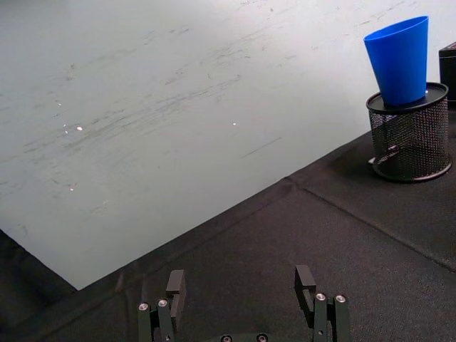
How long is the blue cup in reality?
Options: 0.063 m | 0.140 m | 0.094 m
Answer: 0.094 m
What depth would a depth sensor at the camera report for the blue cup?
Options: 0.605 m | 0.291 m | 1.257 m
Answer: 0.291 m
